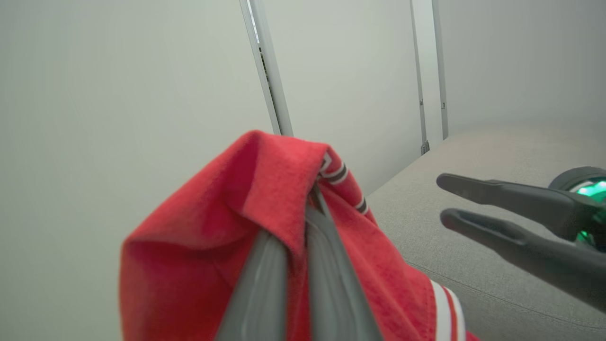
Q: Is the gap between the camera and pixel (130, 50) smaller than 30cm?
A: no
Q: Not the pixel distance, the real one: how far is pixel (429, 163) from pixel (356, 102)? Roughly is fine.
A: roughly 40cm
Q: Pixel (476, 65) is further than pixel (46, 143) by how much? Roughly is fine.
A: roughly 76cm
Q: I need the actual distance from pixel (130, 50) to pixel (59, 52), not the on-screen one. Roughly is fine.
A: roughly 12cm
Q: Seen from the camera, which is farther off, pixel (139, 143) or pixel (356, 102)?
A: pixel (356, 102)
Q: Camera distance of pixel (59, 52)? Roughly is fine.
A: roughly 41cm
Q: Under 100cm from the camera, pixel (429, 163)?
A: yes
